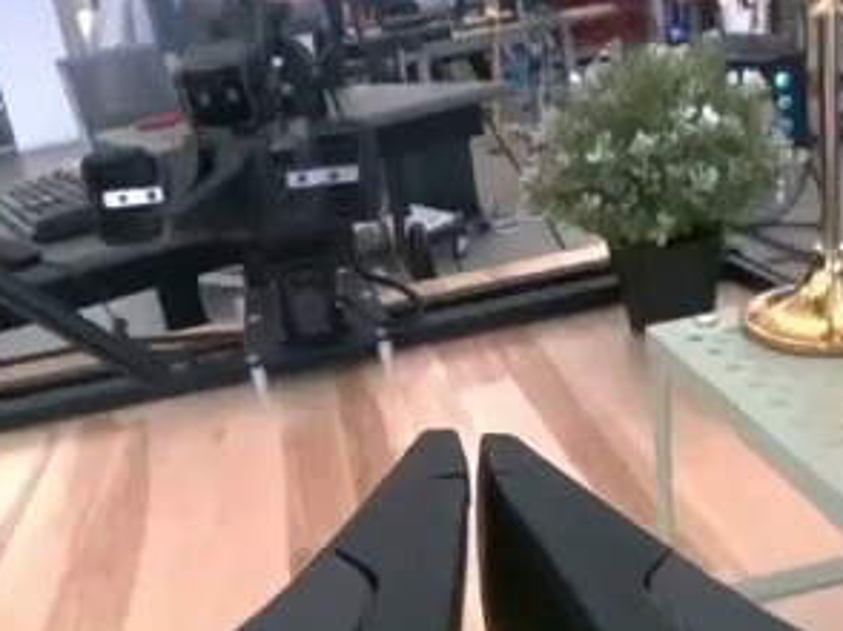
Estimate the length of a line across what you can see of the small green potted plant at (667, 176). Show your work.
True size ~ 15.6 cm
Edge pixels: (597, 233), (767, 97)
Apparent size = sqrt((767 - 597)**2 + (233 - 97)**2) = 218 px
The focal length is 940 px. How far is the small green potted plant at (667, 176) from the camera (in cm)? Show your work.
Distance from the camera = focal length * true size / apparent size = 940 * 15.6 / 218 = 67.3 cm
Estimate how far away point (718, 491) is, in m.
0.49
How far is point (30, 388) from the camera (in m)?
0.79
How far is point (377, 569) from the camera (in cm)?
7.1
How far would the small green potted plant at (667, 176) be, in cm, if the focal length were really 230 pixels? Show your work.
Distance from the camera = focal length * true size / apparent size = 230 * 15.6 / 218 = 16.5 cm
